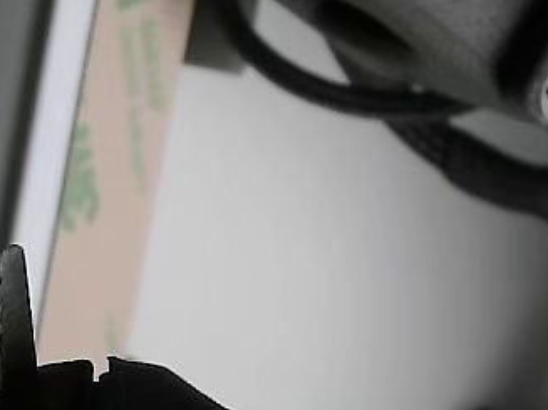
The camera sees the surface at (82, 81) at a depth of 247 mm.
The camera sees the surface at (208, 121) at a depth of 296 mm.
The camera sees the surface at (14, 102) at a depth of 234 mm.
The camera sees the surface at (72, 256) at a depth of 255 mm.
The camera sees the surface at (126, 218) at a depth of 267 mm.
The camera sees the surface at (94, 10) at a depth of 246 mm.
